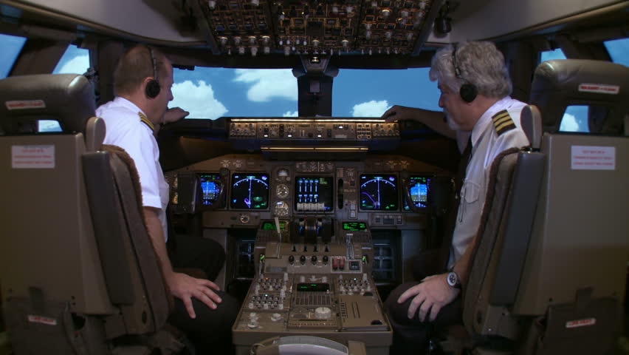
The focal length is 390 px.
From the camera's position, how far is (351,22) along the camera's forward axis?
2.09 m

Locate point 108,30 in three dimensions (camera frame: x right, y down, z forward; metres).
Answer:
(-1.17, -0.83, 2.19)

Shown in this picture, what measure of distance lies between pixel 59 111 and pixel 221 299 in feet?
2.95

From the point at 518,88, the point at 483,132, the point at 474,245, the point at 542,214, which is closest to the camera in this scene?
the point at 542,214

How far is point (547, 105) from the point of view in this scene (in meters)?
1.06

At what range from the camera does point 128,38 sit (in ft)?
7.77

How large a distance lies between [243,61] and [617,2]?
85.1 inches

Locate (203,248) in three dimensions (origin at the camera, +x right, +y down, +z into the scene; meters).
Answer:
(-0.67, 0.43, 2.32)

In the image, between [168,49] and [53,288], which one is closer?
[53,288]

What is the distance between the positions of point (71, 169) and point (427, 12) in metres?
1.76

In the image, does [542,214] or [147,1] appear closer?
[542,214]

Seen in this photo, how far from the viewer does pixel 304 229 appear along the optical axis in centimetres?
241

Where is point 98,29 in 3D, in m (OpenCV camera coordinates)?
(-1.19, -0.81, 2.13)

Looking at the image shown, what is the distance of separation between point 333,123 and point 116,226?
5.66 feet

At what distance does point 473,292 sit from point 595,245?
36 centimetres

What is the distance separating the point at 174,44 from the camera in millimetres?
2531

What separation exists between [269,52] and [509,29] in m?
1.45

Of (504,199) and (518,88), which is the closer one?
(504,199)

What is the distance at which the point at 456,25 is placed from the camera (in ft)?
8.43

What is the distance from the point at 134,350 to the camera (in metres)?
1.27

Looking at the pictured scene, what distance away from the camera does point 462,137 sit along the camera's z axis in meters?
2.06

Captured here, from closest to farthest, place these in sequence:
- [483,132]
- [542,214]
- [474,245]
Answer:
1. [542,214]
2. [474,245]
3. [483,132]

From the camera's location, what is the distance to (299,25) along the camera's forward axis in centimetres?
211
